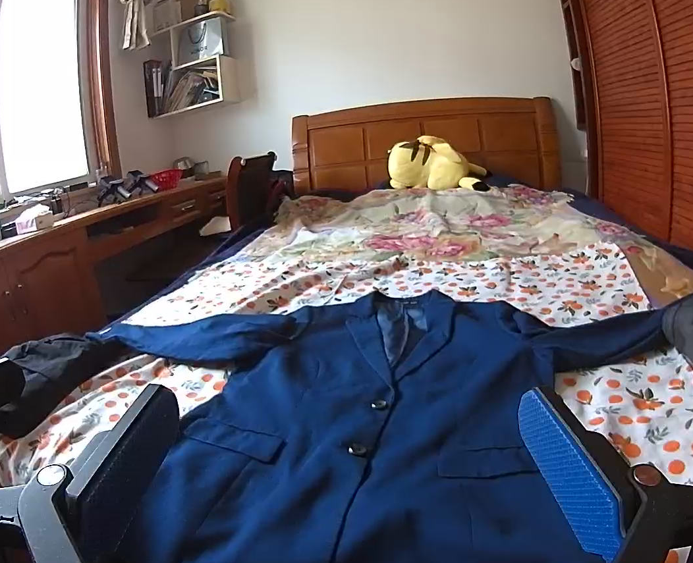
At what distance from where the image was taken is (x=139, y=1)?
156.8cm

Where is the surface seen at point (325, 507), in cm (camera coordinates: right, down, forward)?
(-1.7, 17.3, 29.1)

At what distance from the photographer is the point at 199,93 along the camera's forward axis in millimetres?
1961

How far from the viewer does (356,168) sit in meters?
2.10

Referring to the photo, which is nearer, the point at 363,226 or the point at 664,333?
the point at 664,333

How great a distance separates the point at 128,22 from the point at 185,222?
3.575 ft

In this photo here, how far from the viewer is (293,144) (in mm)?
2133

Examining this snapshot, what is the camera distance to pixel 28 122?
4.030 ft

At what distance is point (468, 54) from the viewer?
6.019ft

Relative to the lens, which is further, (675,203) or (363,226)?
(363,226)

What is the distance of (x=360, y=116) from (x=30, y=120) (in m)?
1.58

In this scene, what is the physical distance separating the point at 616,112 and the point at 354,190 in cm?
130.6

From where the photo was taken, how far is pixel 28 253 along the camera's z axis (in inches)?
37.05

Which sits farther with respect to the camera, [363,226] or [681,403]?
[363,226]

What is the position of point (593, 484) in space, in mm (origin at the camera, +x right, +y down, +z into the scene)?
(54, 44, 72)

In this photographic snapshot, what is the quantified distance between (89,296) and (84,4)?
1.45 m

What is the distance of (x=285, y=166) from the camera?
2.22 meters
